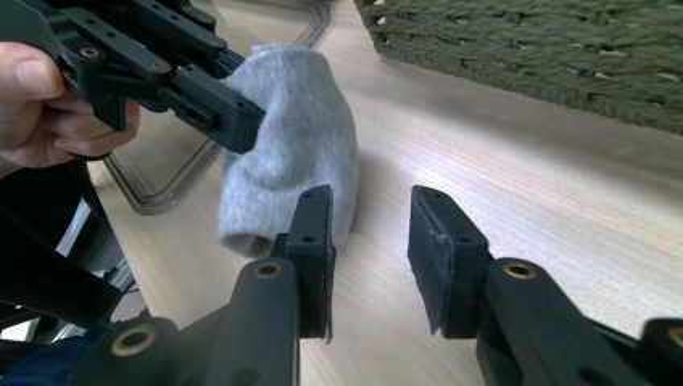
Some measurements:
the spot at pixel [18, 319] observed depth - 112.8 cm.
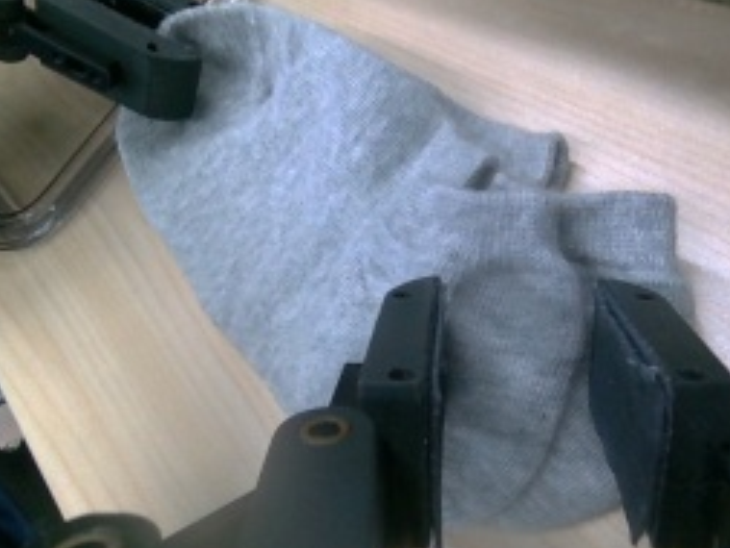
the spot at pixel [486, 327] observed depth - 10.0 cm.
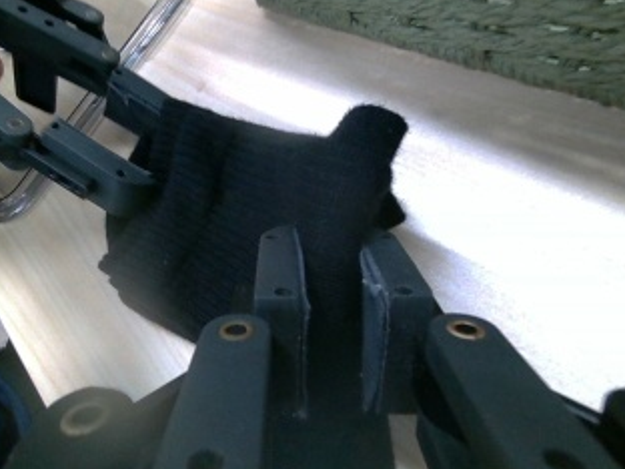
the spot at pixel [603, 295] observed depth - 11.4 cm.
